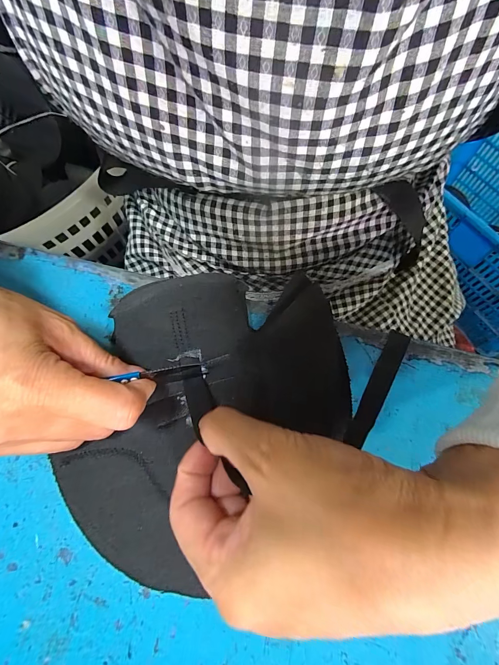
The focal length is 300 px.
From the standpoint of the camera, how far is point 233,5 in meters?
0.102

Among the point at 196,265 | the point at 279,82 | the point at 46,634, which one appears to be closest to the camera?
the point at 279,82

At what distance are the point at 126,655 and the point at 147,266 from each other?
309 millimetres

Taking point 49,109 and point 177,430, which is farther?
point 49,109

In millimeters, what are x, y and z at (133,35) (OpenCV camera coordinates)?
(-52, -133, 127)

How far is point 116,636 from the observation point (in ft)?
0.515

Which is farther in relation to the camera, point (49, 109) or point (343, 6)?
point (49, 109)

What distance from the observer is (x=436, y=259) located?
35.9 cm

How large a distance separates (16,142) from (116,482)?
2.366ft

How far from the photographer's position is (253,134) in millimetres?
145

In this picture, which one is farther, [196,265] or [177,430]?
[196,265]

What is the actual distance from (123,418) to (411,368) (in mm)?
175

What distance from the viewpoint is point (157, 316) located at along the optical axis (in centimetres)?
20.2

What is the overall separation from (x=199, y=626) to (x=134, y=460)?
88 millimetres

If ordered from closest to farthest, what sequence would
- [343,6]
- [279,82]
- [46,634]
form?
[343,6], [279,82], [46,634]

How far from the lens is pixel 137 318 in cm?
20.2

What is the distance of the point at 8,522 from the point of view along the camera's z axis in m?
0.175

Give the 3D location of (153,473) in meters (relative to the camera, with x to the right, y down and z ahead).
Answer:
(-0.055, 0.080, 0.172)

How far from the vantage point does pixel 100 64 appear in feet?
0.447

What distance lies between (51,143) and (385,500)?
2.511 feet

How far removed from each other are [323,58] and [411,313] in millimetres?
299

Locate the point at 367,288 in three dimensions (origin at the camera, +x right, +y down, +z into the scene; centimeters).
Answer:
(12.8, -4.8, 32.1)

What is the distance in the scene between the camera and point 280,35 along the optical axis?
10.7 centimetres
